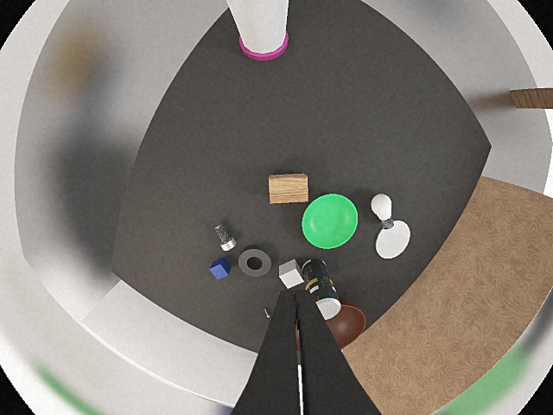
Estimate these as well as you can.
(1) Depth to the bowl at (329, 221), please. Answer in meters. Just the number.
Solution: 0.380
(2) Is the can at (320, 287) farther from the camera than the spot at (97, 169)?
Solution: no
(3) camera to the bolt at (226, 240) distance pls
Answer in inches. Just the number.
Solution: 14.8
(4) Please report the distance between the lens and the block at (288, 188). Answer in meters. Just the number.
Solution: 0.320
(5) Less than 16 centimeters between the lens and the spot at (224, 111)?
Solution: no
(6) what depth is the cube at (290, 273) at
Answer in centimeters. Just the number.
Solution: 37.6
